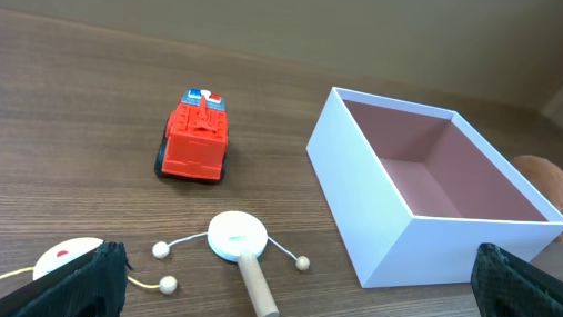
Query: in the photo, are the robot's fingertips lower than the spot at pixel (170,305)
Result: no
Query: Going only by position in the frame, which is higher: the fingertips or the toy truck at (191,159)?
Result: the toy truck at (191,159)
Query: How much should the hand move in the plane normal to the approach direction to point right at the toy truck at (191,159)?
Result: 0.093 metres to the left; 0.083 metres down
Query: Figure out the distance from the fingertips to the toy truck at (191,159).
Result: 0.231 metres
